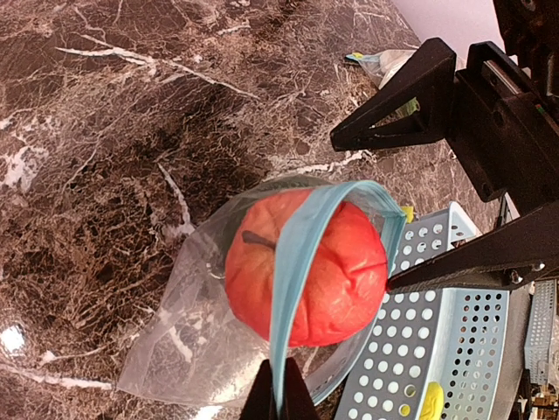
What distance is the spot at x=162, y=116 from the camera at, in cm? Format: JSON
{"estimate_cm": 19.4}
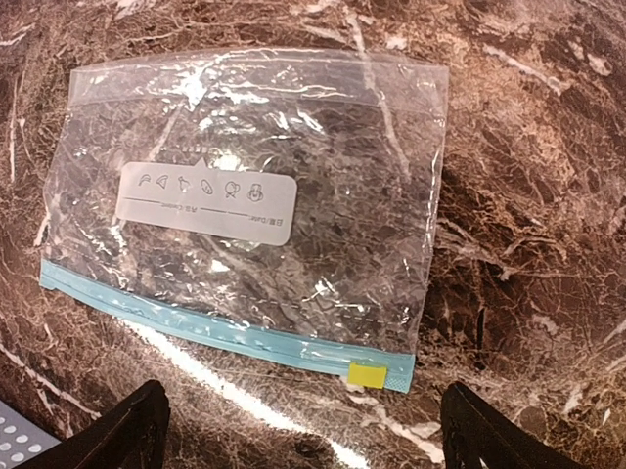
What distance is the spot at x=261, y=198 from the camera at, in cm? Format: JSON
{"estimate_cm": 13.3}
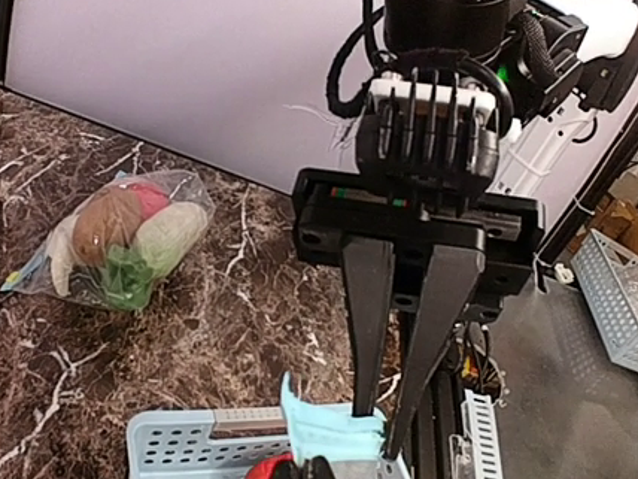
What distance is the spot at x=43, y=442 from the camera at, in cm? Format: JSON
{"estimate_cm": 35.1}
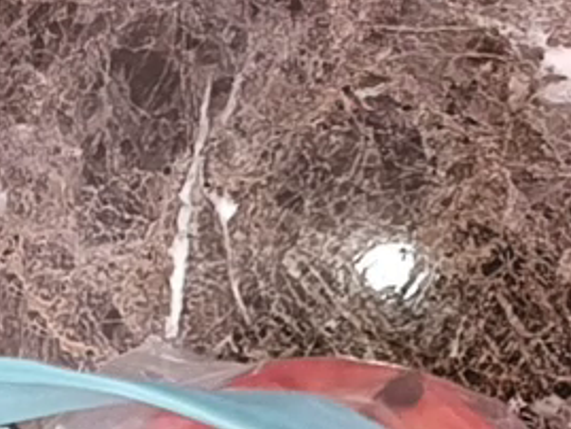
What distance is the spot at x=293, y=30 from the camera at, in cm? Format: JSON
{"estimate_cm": 23.6}
